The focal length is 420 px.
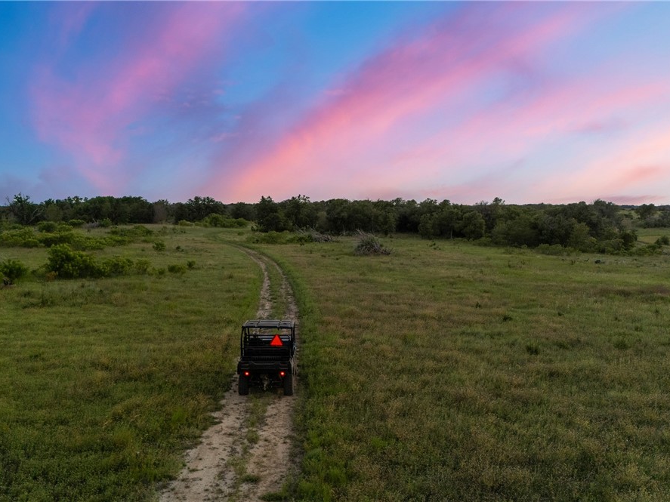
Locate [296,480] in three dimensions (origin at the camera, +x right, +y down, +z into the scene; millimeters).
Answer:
(-674, 3990, 7250)

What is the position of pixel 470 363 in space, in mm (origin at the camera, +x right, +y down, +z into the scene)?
(4186, 3482, 13062)

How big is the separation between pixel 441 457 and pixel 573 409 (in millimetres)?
4333

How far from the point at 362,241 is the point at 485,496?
3877 centimetres

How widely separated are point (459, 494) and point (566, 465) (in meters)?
2.37

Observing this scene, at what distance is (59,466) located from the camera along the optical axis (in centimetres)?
730

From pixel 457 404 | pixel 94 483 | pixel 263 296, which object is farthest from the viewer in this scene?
pixel 263 296

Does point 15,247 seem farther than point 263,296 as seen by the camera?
Yes

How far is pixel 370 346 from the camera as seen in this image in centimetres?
1458

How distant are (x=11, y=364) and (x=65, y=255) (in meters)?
17.1

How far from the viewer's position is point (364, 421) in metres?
9.22

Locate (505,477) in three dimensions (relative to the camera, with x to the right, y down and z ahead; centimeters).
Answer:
(293, 390, 730)

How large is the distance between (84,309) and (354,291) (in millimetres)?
14041

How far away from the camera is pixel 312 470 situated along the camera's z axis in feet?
24.2

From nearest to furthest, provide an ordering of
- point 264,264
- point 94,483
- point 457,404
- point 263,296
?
point 94,483
point 457,404
point 263,296
point 264,264

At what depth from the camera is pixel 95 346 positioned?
14.1 meters

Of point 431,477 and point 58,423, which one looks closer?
point 431,477

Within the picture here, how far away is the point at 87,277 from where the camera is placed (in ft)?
89.5

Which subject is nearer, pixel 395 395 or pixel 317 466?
pixel 317 466

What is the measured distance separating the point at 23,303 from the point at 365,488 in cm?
2007

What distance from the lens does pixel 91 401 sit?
9.94 meters

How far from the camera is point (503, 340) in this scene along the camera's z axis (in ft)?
51.7

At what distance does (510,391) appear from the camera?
11001 mm
